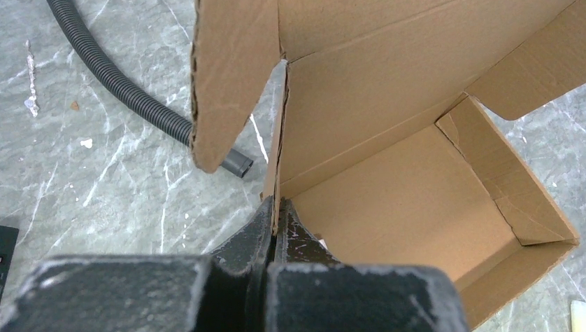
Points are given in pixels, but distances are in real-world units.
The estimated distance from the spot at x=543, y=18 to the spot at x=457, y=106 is 13.8cm.
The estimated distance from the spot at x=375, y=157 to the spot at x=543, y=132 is 25.2cm.
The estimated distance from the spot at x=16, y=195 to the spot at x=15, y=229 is 3.6cm.
